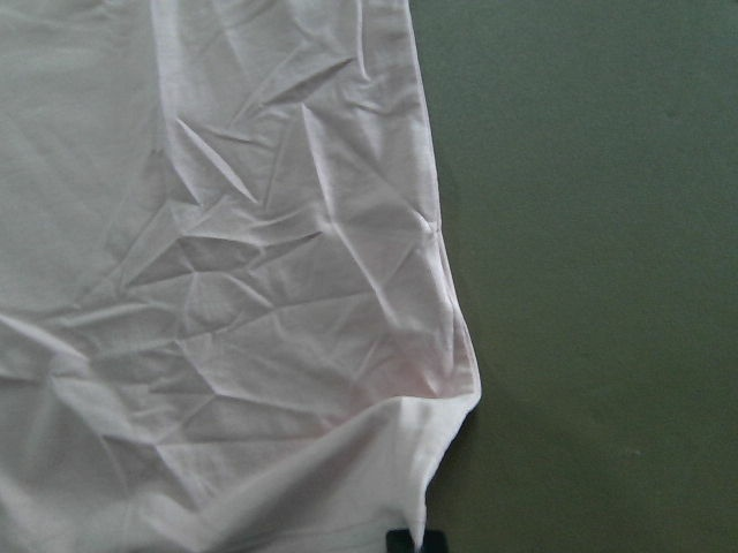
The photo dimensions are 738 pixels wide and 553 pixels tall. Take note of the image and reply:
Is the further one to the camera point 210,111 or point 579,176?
point 210,111

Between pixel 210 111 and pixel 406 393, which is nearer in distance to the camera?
pixel 406 393

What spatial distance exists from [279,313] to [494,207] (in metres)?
0.093

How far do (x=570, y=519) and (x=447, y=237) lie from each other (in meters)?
0.110

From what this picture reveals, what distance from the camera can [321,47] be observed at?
0.736 feet

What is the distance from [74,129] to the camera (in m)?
0.234

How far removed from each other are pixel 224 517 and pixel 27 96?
7.98 inches

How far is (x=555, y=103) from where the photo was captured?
0.208 meters

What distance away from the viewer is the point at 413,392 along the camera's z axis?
0.199m

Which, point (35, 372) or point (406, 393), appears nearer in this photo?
point (406, 393)

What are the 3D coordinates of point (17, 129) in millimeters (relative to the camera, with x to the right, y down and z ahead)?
(-158, -65, 238)

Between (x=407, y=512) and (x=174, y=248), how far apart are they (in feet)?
0.449

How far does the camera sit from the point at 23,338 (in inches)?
8.82

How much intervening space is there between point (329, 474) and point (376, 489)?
20 millimetres

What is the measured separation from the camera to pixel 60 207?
0.755ft

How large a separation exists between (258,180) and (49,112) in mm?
104

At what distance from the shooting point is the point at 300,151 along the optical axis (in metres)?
0.219

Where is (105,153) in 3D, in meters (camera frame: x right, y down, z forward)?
(-0.115, -0.052, 0.230)

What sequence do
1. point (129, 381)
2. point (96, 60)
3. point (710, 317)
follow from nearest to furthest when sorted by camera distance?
point (710, 317), point (129, 381), point (96, 60)

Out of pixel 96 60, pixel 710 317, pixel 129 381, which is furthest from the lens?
pixel 96 60

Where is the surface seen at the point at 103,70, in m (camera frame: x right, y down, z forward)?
(-0.118, -0.090, 0.235)

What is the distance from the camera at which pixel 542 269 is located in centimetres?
20.0

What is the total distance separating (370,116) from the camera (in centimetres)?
21.7
